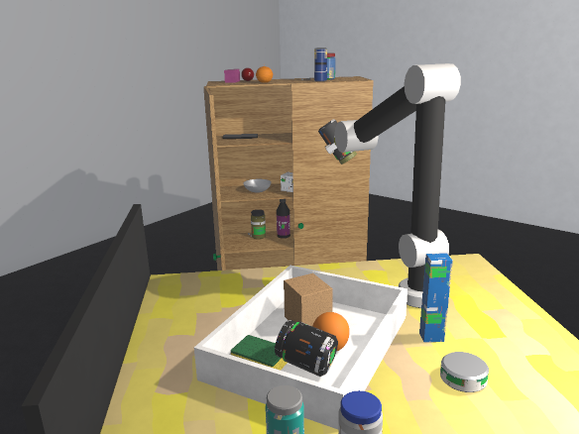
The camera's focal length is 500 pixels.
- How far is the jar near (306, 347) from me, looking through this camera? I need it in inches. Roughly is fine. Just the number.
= 36
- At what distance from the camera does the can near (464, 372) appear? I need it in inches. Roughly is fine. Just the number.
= 37
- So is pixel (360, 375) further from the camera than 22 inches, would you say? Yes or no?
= yes
